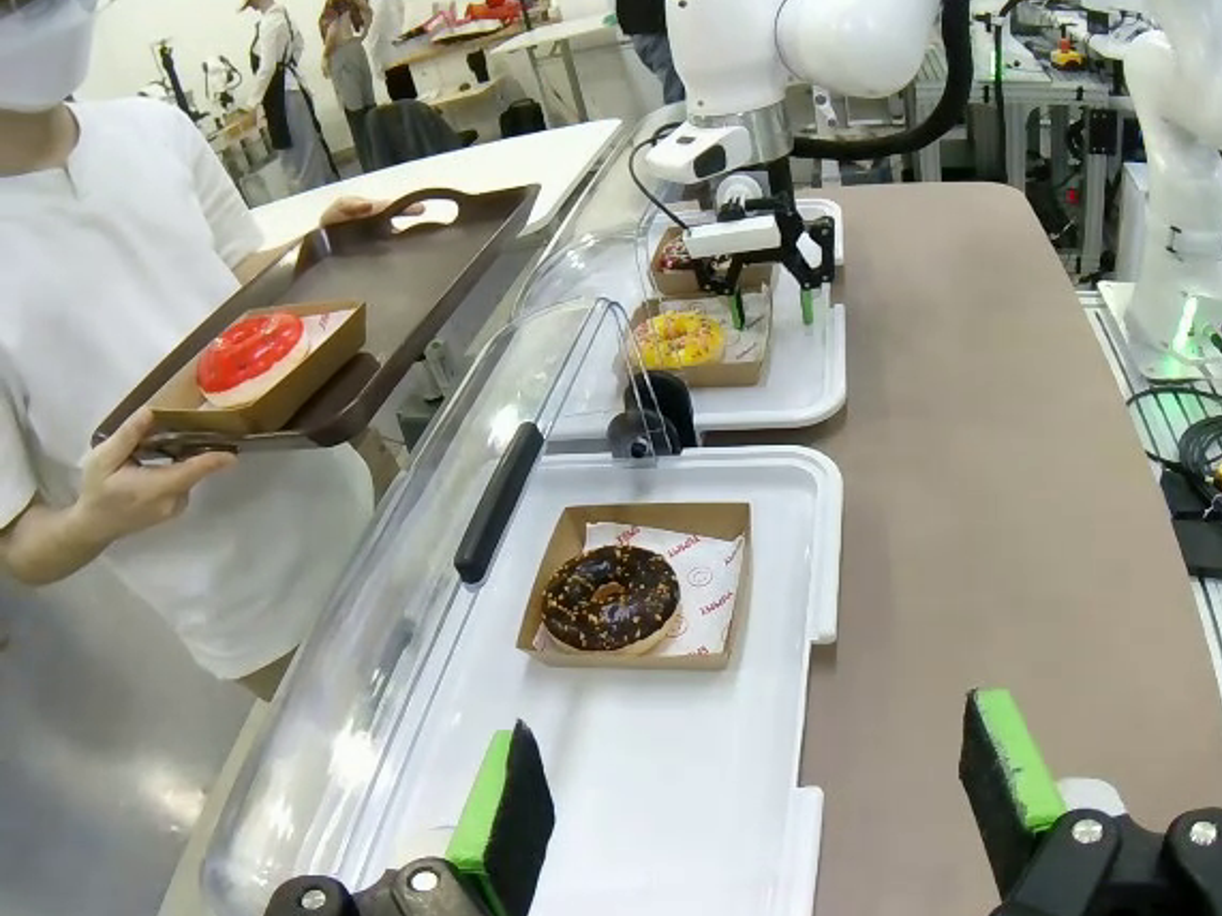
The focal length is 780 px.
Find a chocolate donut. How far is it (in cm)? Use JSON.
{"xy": [611, 602], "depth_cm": 50.6}
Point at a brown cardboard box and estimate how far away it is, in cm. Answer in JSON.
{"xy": [707, 521], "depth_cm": 55.8}
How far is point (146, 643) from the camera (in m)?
1.918
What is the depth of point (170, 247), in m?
0.579
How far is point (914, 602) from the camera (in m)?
0.499
